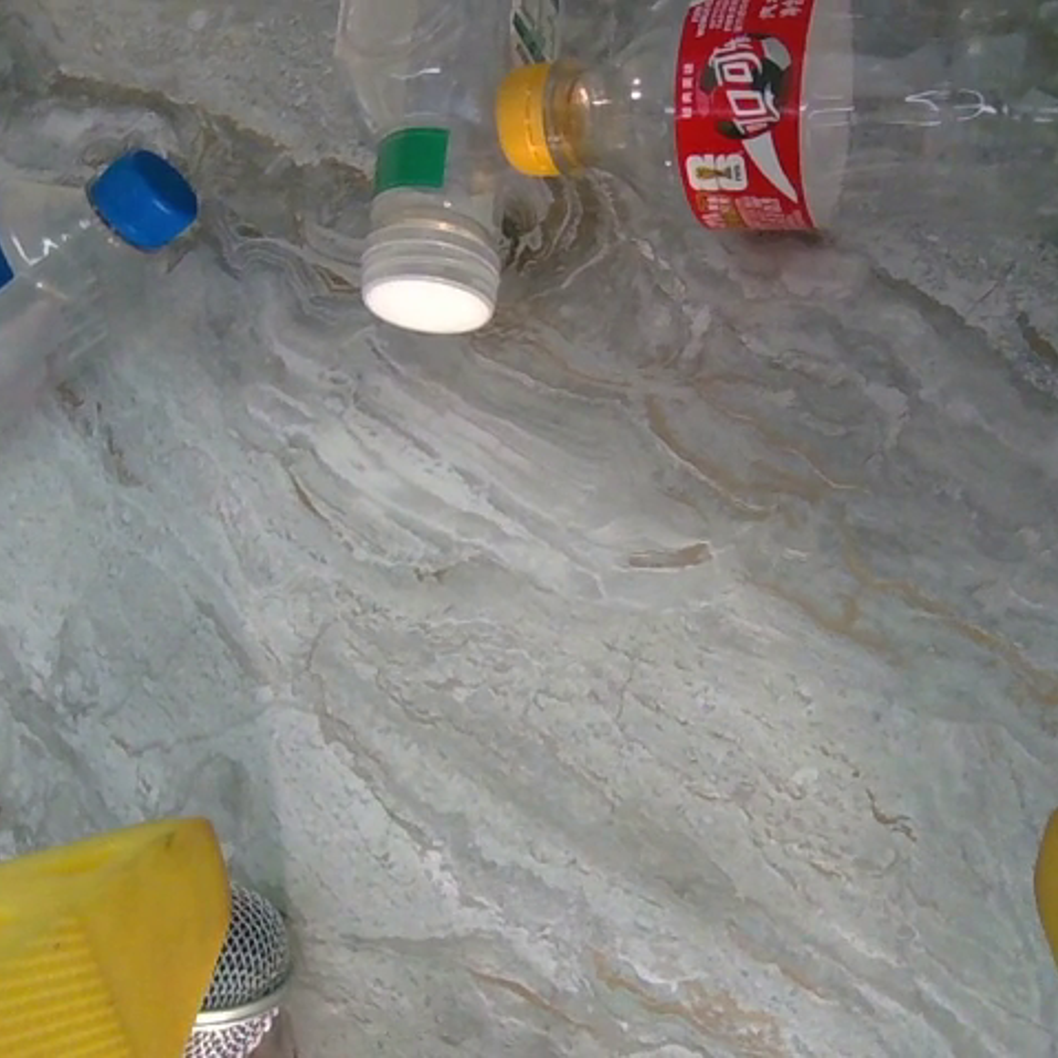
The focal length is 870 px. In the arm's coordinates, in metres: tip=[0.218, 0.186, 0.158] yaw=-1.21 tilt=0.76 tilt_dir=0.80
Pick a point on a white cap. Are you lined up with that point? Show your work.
White cap: pixel (431, 272)
Spot straight below the gripper: (841, 782)
Error right in the picture ≈ -0.096 m
Error up in the picture ≈ 0.142 m
Picture right, in the arm's axes = (cos(yaw), sin(yaw)) = (cos(-1.21), sin(-1.21)) = (0.353, -0.936)
Picture up, in the arm's axes = (-sin(yaw), cos(yaw)) = (0.936, 0.353)
Move = error right × picture right + error up × picture up = -0.096 × (0.353, -0.936) + 0.142 × (0.936, 0.353) = (0.099, 0.140) m
Goal = tip + move = (0.218, 0.186) + (0.099, 0.140) = (0.317, 0.326) m
Distance to move = √(0.099² + 0.140²) = 0.171 m
Lined up (within 0.02 m)? 0.171 ≥ 0.02, so no
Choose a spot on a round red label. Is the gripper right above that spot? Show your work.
Round red label: pixel (741, 43)
Spot straight below the gripper: (841, 782)
Error right in the picture ≈ 0.001 m
Error up in the picture ≈ 0.169 m
Picture right, in the arm's axes = (cos(yaw), sin(yaw)) = (cos(-1.21), sin(-1.21)) = (0.353, -0.936)
Picture up, in the arm's axes = (-sin(yaw), cos(yaw)) = (0.936, 0.353)
Move = error right × picture right + error up × picture up = 0.001 × (0.353, -0.936) + 0.169 × (0.936, 0.353) = (0.159, 0.059) m
Goal = tip + move = (0.218, 0.186) + (0.159, 0.059) = (0.377, 0.245) m
Distance to move = √(0.159² + 0.059²) = 0.170 m
Lined up (within 0.02 m)? 0.170 ≥ 0.02, so no
